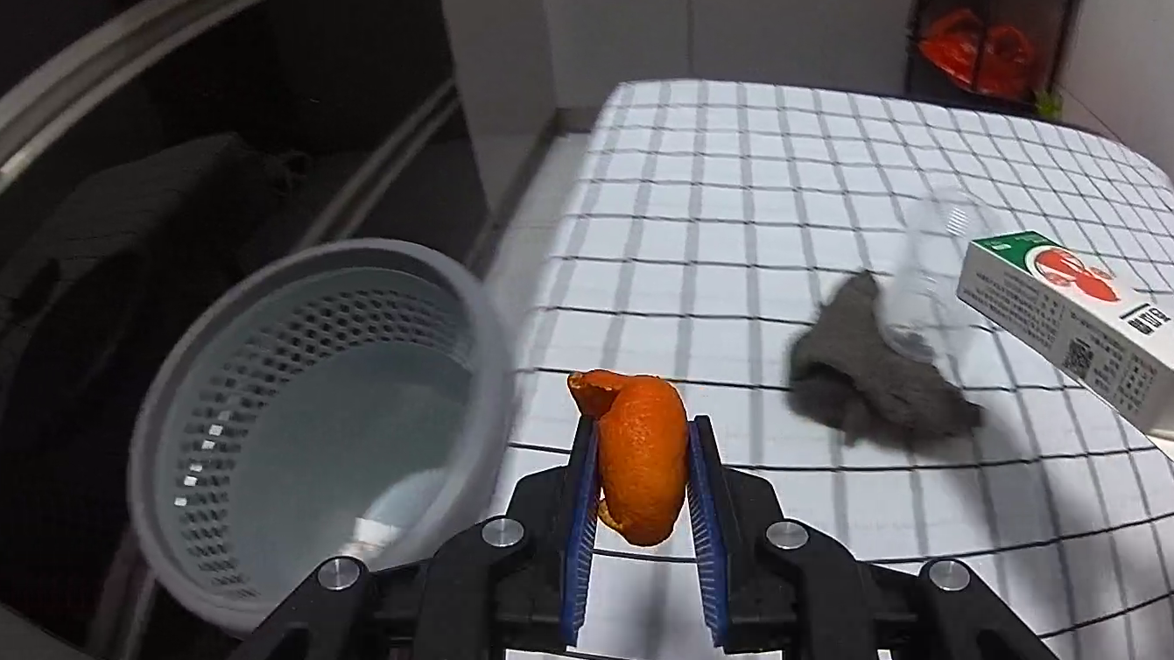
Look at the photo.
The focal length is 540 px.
(1) If a zoomed-in crop is centered on the curled orange peel and I want it on the crumpled grey rag instead, which way do I slide the crop, left or right?
Solution: Right
(2) If the image were flipped so that left becomes right, which side of the curled orange peel would the crumpled grey rag be on, left or right?
Solution: Left
(3) If a grayscale depth render shows close things white and distant things black, which would be blacker, the curled orange peel or the crumpled grey rag?
Solution: The crumpled grey rag
